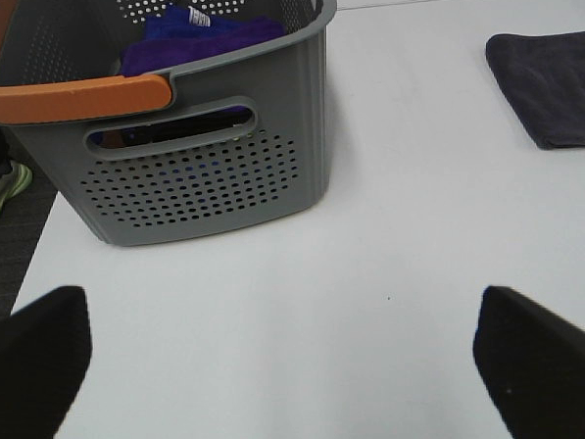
The camera's distance to the point at (362, 223) comes out to 43 centimeters.
The straight-line distance between the point at (362, 223) and the point at (475, 213) is 10 centimeters.
Between the point at (316, 309) and the point at (333, 132), the one more in the foreground is the point at (316, 309).
Of the point at (430, 272) and the point at (499, 76), the shallower in depth is the point at (430, 272).
Measured point to point, the point at (333, 132) and the point at (581, 121) are 23 centimeters apart.
The point at (475, 213) appears at a camera distance of 42 centimeters.
